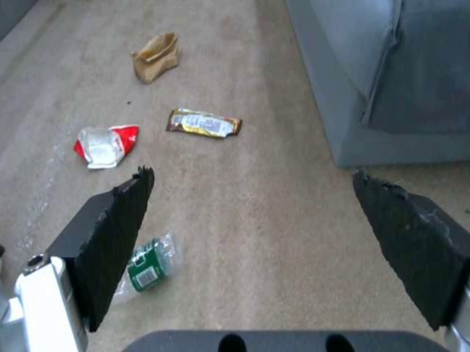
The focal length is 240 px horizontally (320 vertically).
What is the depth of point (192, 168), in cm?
59.7
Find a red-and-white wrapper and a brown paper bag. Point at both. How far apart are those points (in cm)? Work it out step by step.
Red-and-white wrapper: pixel (102, 147), depth ≈ 60.9 cm
Brown paper bag: pixel (157, 57), depth ≈ 80.1 cm
Difference across the image ≈ 25.7 cm
Depth difference = 80.1 - 60.9 = 19.2 cm
Straight-line distance = √(difference across the image² + depth difference²) = √(25.7² + 19.2²) = 32.1 cm
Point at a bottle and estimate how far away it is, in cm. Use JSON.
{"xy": [155, 260], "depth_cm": 41.1}
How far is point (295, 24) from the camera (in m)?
0.86
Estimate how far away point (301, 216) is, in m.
0.51
